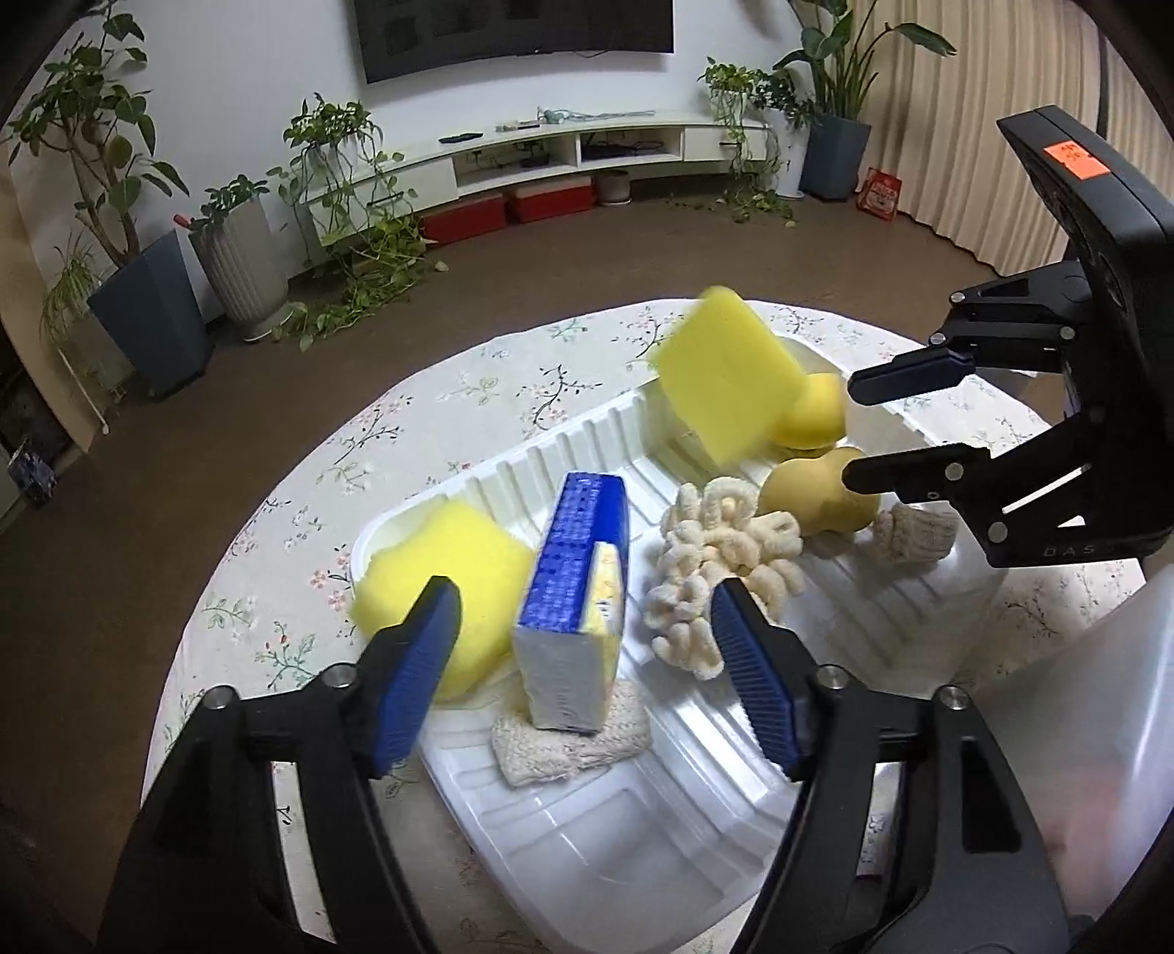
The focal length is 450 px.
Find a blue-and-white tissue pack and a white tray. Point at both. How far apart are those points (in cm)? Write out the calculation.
Blue-and-white tissue pack: pixel (569, 630), depth ≈ 10.2 cm
White tray: pixel (633, 856), depth ≈ 11.4 cm
Offset across the image ≈ 9.8 cm
Depth offset = 11.4 - 10.2 = 1.2 cm
Distance = sqrt(offset across the image^2 + depth offset^2) = sqrt(9.8^2 + 1.2^2) = 9.9 cm
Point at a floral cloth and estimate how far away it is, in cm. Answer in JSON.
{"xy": [266, 624], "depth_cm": 17.5}
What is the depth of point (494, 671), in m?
0.16
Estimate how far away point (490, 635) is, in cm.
13.7
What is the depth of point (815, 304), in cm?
121.8
